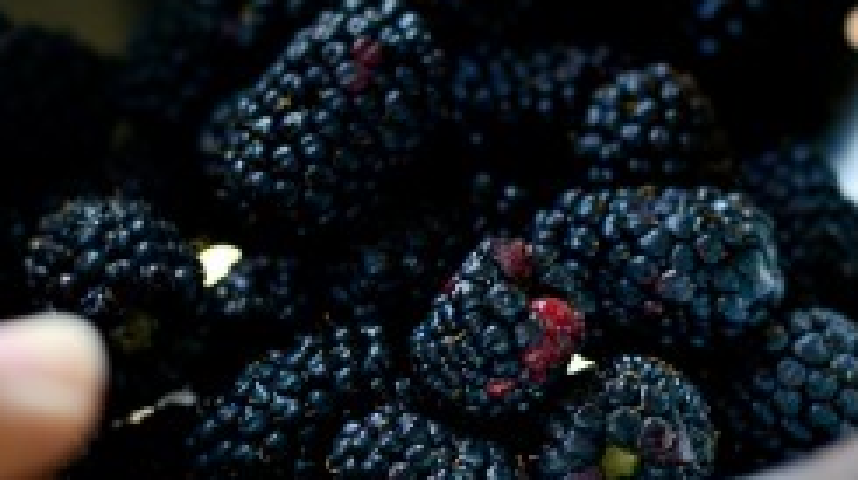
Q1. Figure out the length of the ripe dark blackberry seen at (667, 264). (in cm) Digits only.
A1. 2.4

